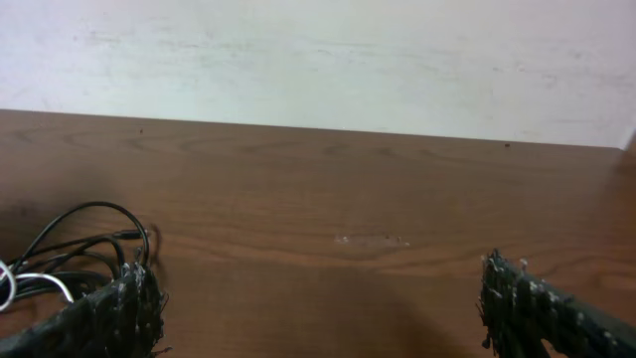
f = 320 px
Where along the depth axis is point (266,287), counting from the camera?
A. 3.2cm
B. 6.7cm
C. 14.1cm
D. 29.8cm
D
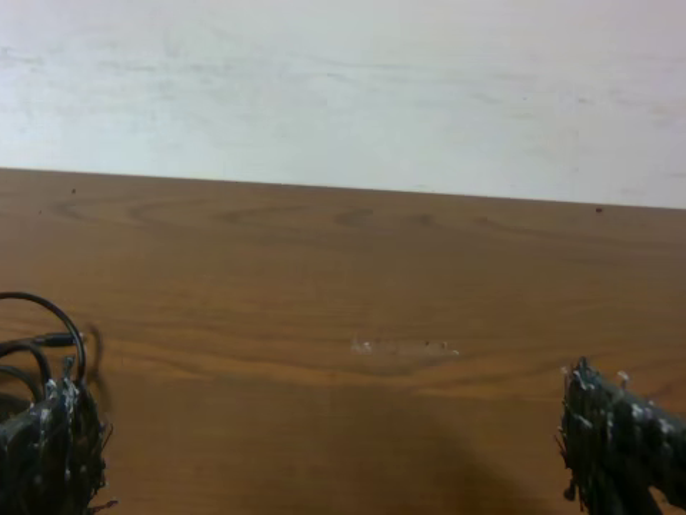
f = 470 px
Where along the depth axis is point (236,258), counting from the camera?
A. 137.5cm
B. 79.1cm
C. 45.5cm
C
